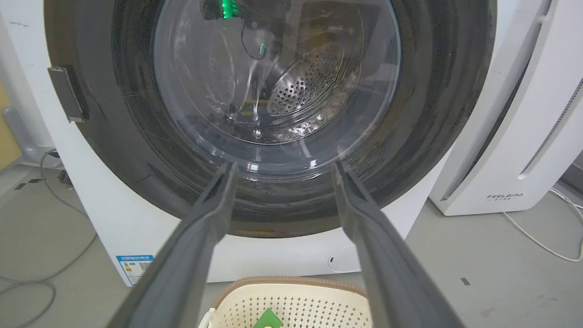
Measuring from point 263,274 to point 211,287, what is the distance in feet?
0.399

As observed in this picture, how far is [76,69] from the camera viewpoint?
239mm

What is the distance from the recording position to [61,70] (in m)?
0.231

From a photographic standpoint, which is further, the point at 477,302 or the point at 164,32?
the point at 477,302

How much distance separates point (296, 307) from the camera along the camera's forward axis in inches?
18.11

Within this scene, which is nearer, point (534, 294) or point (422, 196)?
point (422, 196)

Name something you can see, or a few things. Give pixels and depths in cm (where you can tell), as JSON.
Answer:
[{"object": "white FEELBIRD appliance", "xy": [531, 131], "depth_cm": 59.8}, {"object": "bulging glass bowl", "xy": [277, 73]}]

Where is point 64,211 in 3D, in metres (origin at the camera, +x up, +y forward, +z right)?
(-0.148, 0.703, -0.697)

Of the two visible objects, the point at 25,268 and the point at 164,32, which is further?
the point at 25,268

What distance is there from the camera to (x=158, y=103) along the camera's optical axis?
29.7cm

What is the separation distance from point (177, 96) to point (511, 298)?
2.864 ft

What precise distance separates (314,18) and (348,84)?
10.1 centimetres

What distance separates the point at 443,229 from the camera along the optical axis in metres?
0.768

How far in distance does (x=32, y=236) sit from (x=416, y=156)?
3.167 feet

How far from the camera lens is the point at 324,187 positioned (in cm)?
37.7

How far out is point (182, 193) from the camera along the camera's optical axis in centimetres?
34.4

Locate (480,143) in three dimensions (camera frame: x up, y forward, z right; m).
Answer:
(0.058, 0.661, 0.534)

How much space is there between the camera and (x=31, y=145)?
778 mm
